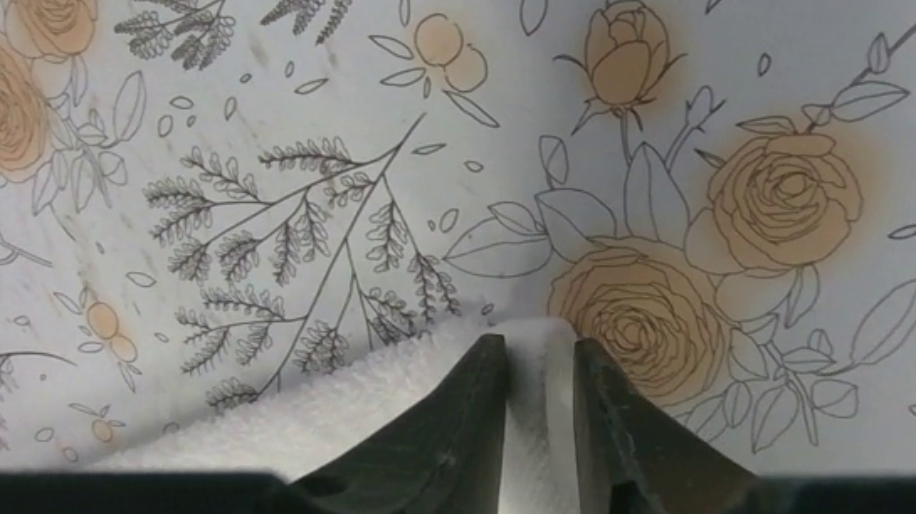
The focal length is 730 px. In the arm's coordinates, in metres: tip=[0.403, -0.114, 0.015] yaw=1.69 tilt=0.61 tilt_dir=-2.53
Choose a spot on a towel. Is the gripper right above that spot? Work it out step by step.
Towel: at (286, 434)
Going straight down, the gripper lands at: (553, 327)
Offset right in the picture ≈ -0.076 m
Offset up in the picture ≈ -0.043 m
Picture right, in the arm's axes = (cos(yaw), sin(yaw)) = (cos(1.69), sin(1.69)) = (-0.119, 0.993)
Picture up, in the arm's axes = (-sin(yaw), cos(yaw)) = (-0.993, -0.119)
Move = offset right × picture right + offset up × picture up = -0.076 × (-0.119, 0.993) + (-0.043) × (-0.993, -0.119) = (0.052, -0.070) m
Goal = tip + move = (0.403, -0.114) + (0.052, -0.070) = (0.455, -0.184) m
Distance to move = √(0.052² + (-0.070)²) = 0.087 m
Lined up (within 0.02 m)? 0.087 ≥ 0.02, so no
